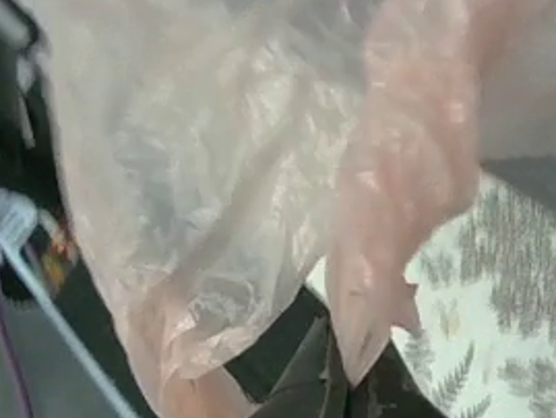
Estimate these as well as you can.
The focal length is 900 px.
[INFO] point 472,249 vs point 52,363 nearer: point 472,249
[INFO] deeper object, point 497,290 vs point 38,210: point 38,210
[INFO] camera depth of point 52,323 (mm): 610
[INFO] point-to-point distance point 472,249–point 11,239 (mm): 361
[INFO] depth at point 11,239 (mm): 662
